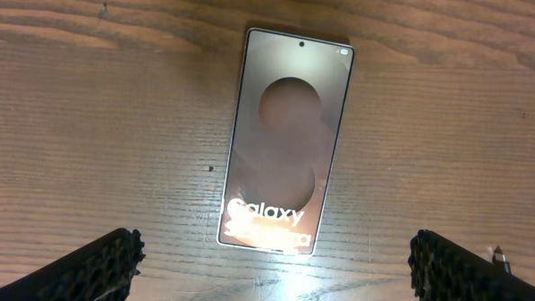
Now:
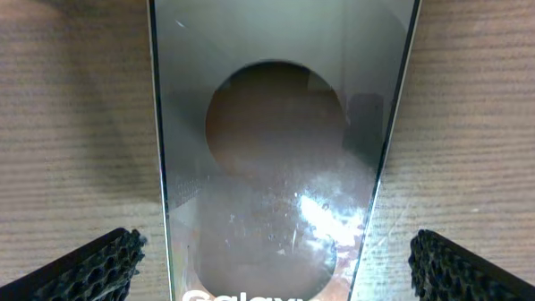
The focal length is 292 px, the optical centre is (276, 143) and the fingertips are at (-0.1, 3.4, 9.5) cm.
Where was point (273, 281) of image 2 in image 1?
[280, 195]
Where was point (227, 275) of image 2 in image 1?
[256, 189]
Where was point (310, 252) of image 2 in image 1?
[301, 178]
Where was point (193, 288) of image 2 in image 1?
[237, 196]
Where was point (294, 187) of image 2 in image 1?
[295, 141]
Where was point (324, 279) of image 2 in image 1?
[307, 197]
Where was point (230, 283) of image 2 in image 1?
[257, 195]
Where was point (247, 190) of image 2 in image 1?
[272, 140]
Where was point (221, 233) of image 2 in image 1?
[257, 162]
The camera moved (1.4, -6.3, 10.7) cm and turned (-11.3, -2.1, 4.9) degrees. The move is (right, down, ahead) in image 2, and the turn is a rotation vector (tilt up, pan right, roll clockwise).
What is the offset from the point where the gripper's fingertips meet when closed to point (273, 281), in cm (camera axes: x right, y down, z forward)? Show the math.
Same point in image 1: (280, 195)
Lens distortion: small
Without the rotation = (280, 195) rotated by (11.3, 2.1, -4.9) degrees = (293, 136)
Shift in y = 136 - 281 = -145 px
Pixels from centre = 136 - 143 = -7 px
Depth = (focal length * move down - pixels from centre * move ahead) / shift = (292 * (-6.3) - (-7) * 10.7) / (-145) = (-1839.6 - (-74.9)) / (-145) = -1764.7 / (-145) = 12.2 cm
Right of the camera = (x - centre x) * depth / focal length = (273 - 276) * 12.2 / 292 = -0.1 cm
Down from the camera = (y - centre y) * depth / focal length = (281 - 143) * 12.2 / 292 = 5.8 cm
Offset = (right, down, depth) - fingertips = (-0.1, 5.8, 12.2) - (-0.1, 3.4, 9.5) = (0.0, 2.4, 2.7) cm
Between the fingers? no
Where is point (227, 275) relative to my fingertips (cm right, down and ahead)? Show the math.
Same point in image 1: (256, 189)
Lens distortion: small
Without the rotation = (256, 189) rotated by (11.3, 2.1, -4.9) degrees = (268, 132)
Shift in y = 132 - 275 = -143 px
Pixels from centre = 132 - 143 = -11 px
Depth = (focal length * move down - pixels from centre * move ahead) / shift = (292 * (-6.3) - (-11) * 10.7) / (-143) = (-1839.6 - (-117.7)) / (-143) = -1721.9 / (-143) = 12.0 cm
Right of the camera = (x - centre x) * depth / focal length = (227 - 276) * 12.0 / 292 = -2.0 cm
Down from the camera = (y - centre y) * depth / focal length = (275 - 143) * 12.0 / 292 = 5.4 cm
Offset = (right, down, depth) - fingertips = (-2.0, 5.4, 12.0) - (-0.1, 3.4, 9.5) = (-1.9, 2.0, 2.5) cm
Between the fingers? no
